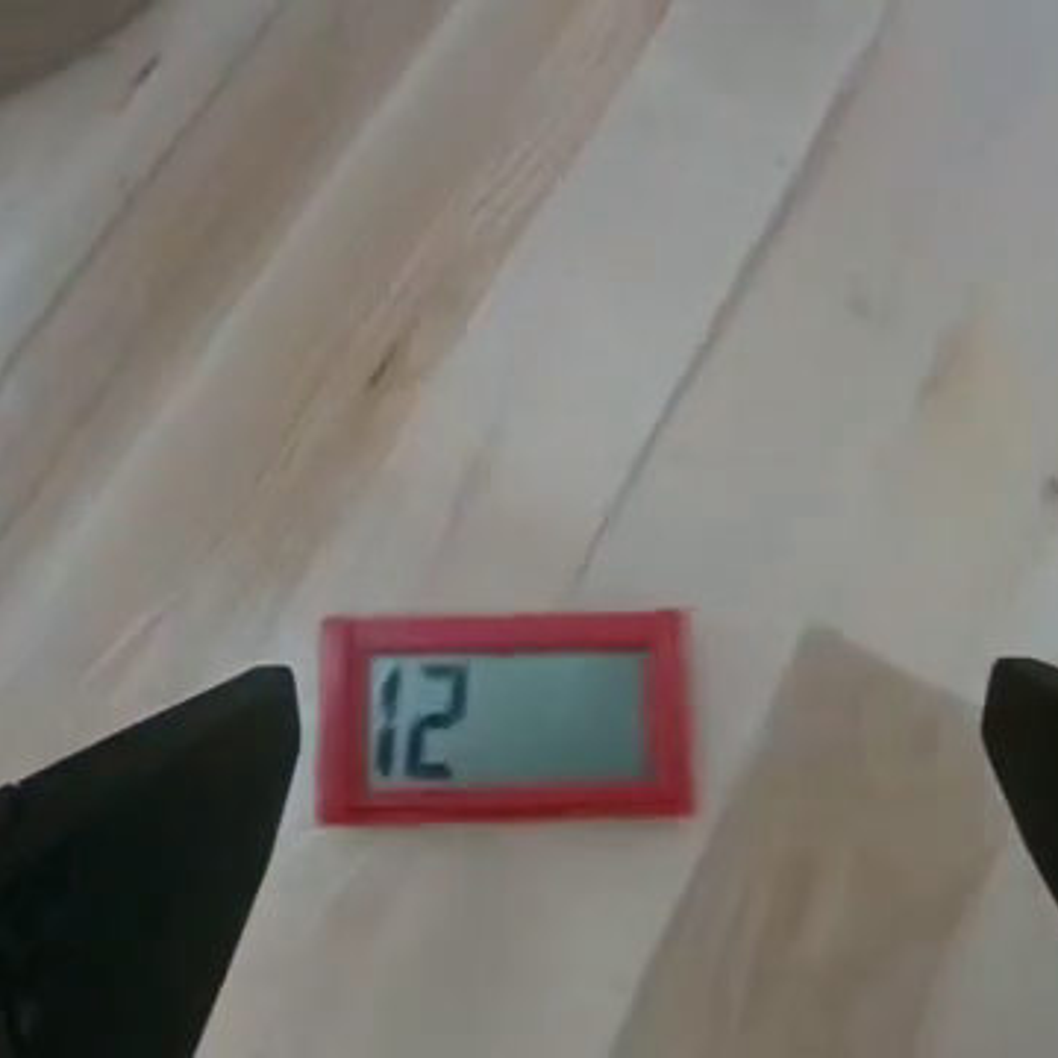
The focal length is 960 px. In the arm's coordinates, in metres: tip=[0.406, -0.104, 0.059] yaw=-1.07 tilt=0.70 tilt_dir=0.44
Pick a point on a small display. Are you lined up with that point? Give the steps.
Small display: at (501, 715)
Where the gripper would land if it went straight down: (613, 765)
Gap right in the image: about -0.019 m
Gap up in the image: about 0.008 m
Image right, in the arm's axes = (cos(yaw), sin(yaw)) = (cos(-1.07), sin(-1.07)) = (0.480, -0.877)
Image up, in the arm's axes = (-sin(yaw), cos(yaw)) = (0.877, 0.480)
Move = gap right * image right + gap up * image up = -0.019 * (0.480, -0.877) + 0.008 * (0.877, 0.480) = (-0.002, 0.021) m
Target = tip + move = (0.406, -0.104) + (-0.002, 0.021) = (0.404, -0.083) m
Distance to move = sqrt((-0.002)^2 + 0.021^2) = 0.021 m
Lined up (within 0.02 m)? 0.021 >= 0.02, so no
